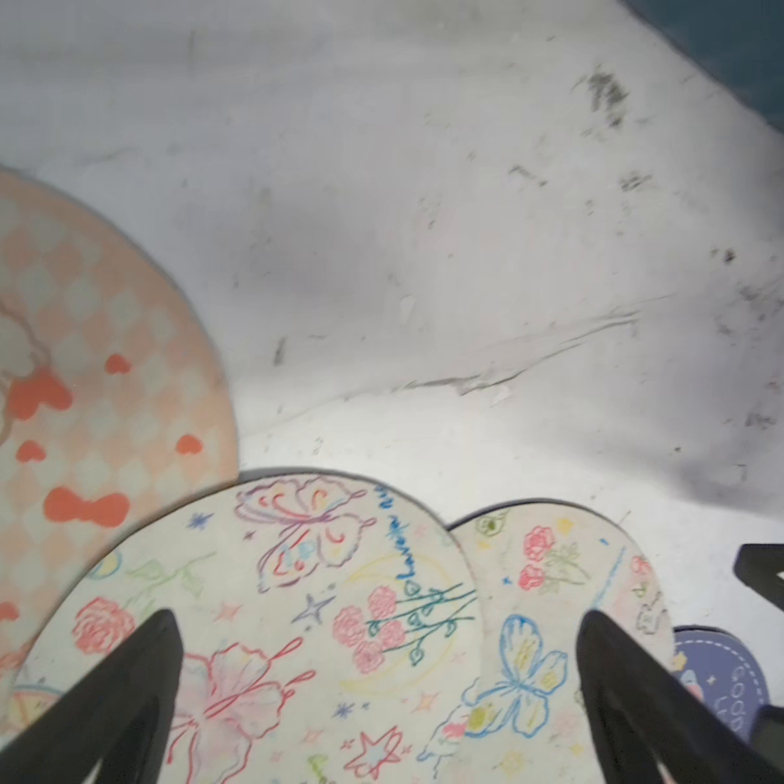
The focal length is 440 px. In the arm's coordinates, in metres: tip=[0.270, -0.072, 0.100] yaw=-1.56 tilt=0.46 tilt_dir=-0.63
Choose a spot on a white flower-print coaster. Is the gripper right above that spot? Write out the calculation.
White flower-print coaster: pixel (315, 586)
Going straight down, the gripper lands at: (329, 501)
Gap right in the picture ~ -0.005 m
Gap up in the picture ~ -0.033 m
Picture right, in the arm's axes = (cos(yaw), sin(yaw)) = (cos(-1.56), sin(-1.56)) = (0.011, -1.000)
Picture up, in the arm's axes = (-sin(yaw), cos(yaw)) = (1.000, 0.011)
Move = gap right * picture right + gap up * picture up = -0.005 * (0.011, -1.000) + (-0.033) * (1.000, 0.011) = (-0.033, 0.005) m
Goal = tip + move = (0.270, -0.072) + (-0.033, 0.005) = (0.237, -0.067) m
Distance to move = sqrt((-0.033)**2 + 0.005**2) = 0.033 m
Lined up (within 0.02 m)? 0.033 >= 0.02, so no
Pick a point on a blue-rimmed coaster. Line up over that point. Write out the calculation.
Blue-rimmed coaster: pixel (716, 665)
Going straight down, the gripper lands at: (329, 501)
Gap right in the picture ~ 0.222 m
Gap up in the picture ~ -0.114 m
Picture right, in the arm's axes = (cos(yaw), sin(yaw)) = (cos(-1.56), sin(-1.56)) = (0.011, -1.000)
Picture up, in the arm's axes = (-sin(yaw), cos(yaw)) = (1.000, 0.011)
Move = gap right * picture right + gap up * picture up = 0.222 * (0.011, -1.000) + (-0.114) * (1.000, 0.011) = (-0.112, -0.223) m
Goal = tip + move = (0.270, -0.072) + (-0.112, -0.223) = (0.158, -0.295) m
Distance to move = sqrt((-0.112)**2 + (-0.223)**2) = 0.250 m
Already lined up (within 0.02 m)? 0.250 >= 0.02, so no
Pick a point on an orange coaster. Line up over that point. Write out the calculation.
Orange coaster: pixel (1, 404)
Going straight down, the gripper lands at: (329, 501)
Gap right in the picture ~ -0.103 m
Gap up in the picture ~ 0.040 m
Picture right, in the arm's axes = (cos(yaw), sin(yaw)) = (cos(-1.56), sin(-1.56)) = (0.011, -1.000)
Picture up, in the arm's axes = (-sin(yaw), cos(yaw)) = (1.000, 0.011)
Move = gap right * picture right + gap up * picture up = -0.103 * (0.011, -1.000) + 0.040 * (1.000, 0.011) = (0.039, 0.103) m
Goal = tip + move = (0.270, -0.072) + (0.039, 0.103) = (0.309, 0.031) m
Distance to move = sqrt(0.039**2 + 0.103**2) = 0.110 m
Already lined up (within 0.02 m)? 0.110 >= 0.02, so no
